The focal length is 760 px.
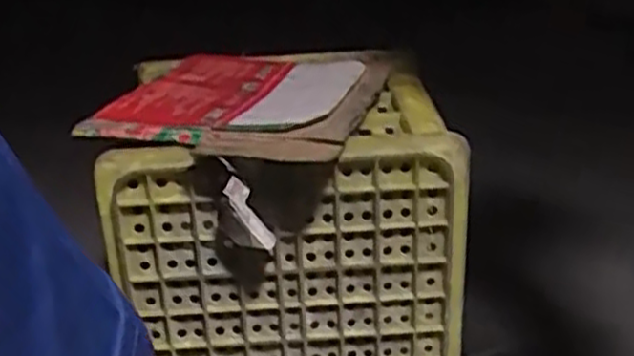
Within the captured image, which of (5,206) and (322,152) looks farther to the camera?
(322,152)

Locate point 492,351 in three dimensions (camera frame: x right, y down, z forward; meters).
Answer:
(0.285, 0.282, 1.227)

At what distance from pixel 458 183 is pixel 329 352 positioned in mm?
223

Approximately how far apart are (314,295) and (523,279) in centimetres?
64.8

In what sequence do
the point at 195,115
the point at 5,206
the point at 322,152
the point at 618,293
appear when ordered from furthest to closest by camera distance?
the point at 618,293 → the point at 195,115 → the point at 322,152 → the point at 5,206

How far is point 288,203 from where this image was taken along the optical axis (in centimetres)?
69.8

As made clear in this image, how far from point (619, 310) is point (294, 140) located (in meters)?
0.782

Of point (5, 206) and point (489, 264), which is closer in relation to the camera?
point (5, 206)

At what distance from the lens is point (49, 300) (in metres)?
0.224

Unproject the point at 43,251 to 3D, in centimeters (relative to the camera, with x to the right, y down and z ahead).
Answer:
(-8.1, 2.2, 22.6)

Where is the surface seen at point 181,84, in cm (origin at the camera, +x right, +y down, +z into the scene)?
(-14.2, -9.9, 80.3)

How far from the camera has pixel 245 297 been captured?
0.740 m

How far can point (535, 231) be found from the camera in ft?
4.075

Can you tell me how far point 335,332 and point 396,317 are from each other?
0.064 meters

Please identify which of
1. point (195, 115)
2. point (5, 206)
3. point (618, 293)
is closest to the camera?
point (5, 206)

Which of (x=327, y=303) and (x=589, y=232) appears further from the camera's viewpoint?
(x=589, y=232)

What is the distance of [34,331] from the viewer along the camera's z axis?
21.7 cm

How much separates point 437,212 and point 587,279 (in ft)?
2.030

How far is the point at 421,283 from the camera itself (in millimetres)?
753

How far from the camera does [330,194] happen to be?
2.291 feet

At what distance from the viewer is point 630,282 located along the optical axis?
3.844ft

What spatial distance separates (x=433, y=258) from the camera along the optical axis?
0.737m

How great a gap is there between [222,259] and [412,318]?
20.4cm
